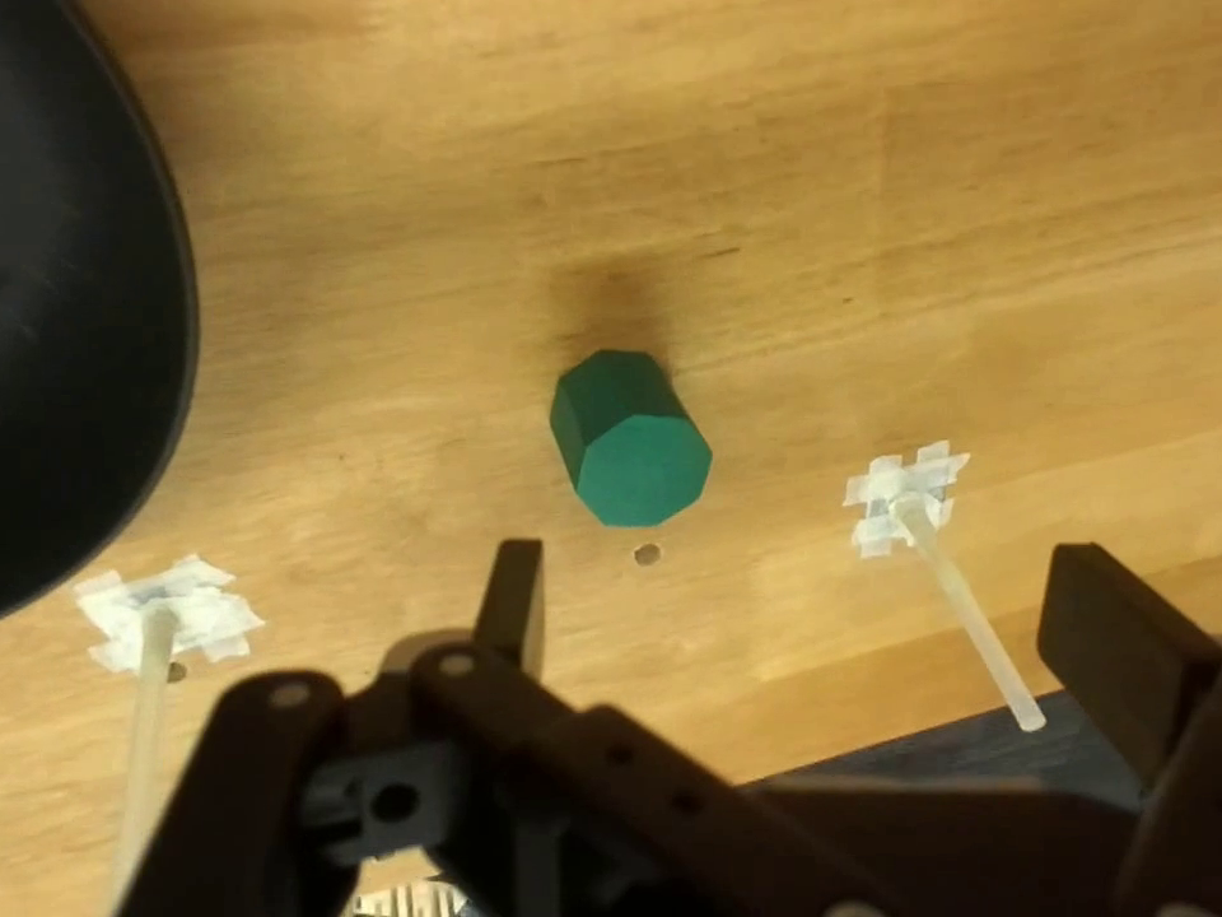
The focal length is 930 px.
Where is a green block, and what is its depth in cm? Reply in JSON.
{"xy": [637, 454], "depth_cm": 25.3}
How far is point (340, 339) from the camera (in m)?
0.252
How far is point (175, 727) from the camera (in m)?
0.315
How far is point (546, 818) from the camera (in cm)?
9.3
